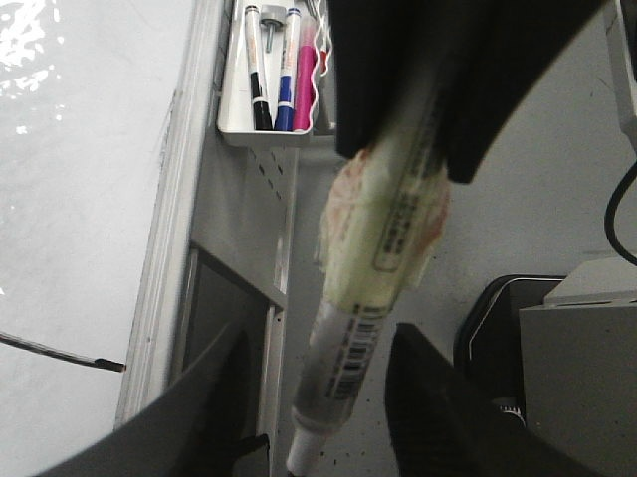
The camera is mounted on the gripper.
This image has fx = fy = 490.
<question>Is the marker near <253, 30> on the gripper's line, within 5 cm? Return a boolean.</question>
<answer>False</answer>
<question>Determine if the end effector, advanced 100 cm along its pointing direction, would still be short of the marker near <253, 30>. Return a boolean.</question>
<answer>False</answer>
